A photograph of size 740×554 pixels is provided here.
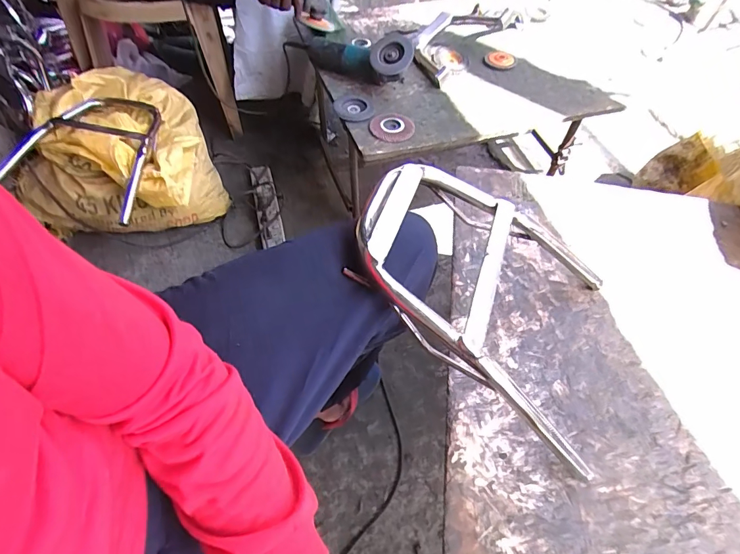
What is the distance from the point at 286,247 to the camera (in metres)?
0.467

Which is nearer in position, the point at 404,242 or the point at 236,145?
the point at 404,242

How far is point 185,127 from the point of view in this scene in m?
1.133

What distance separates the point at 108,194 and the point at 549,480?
106.1 cm

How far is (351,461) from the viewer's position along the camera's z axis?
2.853ft

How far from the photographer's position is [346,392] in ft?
2.355

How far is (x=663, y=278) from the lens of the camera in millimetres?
679

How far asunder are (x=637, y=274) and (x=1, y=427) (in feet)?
2.594

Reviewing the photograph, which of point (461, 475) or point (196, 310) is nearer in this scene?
point (196, 310)

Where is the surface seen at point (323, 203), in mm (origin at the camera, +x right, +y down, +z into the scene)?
(-145, -226, 1279)

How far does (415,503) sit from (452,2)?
54.19 inches

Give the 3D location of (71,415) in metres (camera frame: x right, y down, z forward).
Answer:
(-0.192, 0.089, 0.266)

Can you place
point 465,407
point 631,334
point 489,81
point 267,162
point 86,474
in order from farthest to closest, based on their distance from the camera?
point 267,162, point 489,81, point 631,334, point 465,407, point 86,474

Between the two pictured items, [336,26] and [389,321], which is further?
[336,26]

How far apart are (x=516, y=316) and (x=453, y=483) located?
259 mm

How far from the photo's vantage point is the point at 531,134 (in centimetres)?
138.5

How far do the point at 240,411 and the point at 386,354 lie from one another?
707 mm

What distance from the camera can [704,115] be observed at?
193.3cm

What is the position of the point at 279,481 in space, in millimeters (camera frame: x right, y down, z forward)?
(-70, 159, 321)

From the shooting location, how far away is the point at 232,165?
1.386 meters

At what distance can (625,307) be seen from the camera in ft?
2.110

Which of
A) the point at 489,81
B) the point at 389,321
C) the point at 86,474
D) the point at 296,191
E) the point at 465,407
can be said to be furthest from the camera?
the point at 296,191

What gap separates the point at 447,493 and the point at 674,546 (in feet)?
0.825
